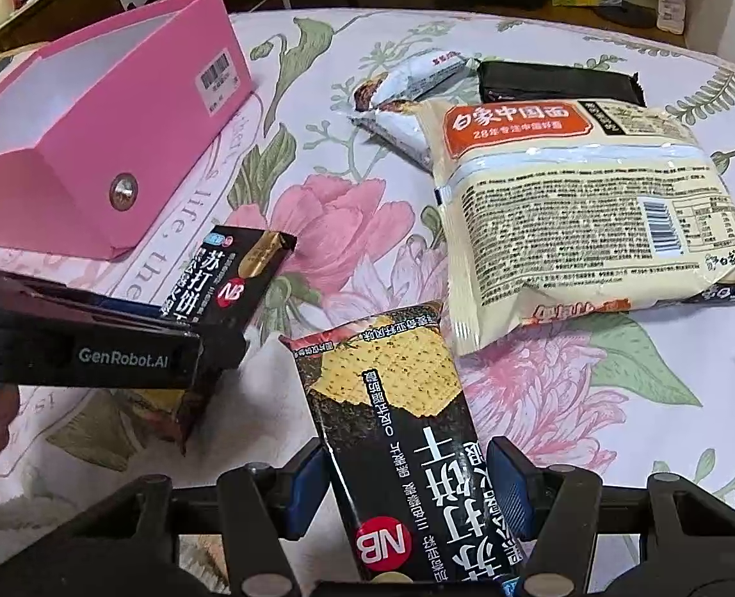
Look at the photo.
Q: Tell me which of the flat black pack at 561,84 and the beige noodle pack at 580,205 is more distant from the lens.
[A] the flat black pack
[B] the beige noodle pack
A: A
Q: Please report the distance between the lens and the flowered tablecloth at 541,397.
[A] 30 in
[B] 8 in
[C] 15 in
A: B
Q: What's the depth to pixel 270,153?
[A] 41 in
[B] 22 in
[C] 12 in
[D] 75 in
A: C
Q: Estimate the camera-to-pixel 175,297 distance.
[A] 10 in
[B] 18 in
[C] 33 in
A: A
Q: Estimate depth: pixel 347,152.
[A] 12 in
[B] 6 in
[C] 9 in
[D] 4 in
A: A
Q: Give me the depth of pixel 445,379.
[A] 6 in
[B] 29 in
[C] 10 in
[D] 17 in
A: A
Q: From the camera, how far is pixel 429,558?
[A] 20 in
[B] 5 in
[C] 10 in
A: B
